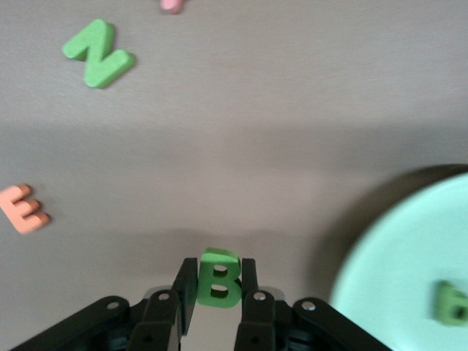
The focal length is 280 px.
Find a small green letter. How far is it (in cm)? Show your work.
Position in the image: (220, 290)
Opposite edges: (218, 306), (223, 249)
Size in the image = sqrt((223 - 218)^2 + (306 - 249)^2) = 57 px
True size: about 3.3 cm
Distance = focal length * true size / size in the image = 280 * 3.3 / 57 = 16.2 cm
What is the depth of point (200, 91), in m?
0.180
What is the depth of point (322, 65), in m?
0.173
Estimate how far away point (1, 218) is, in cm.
20.6
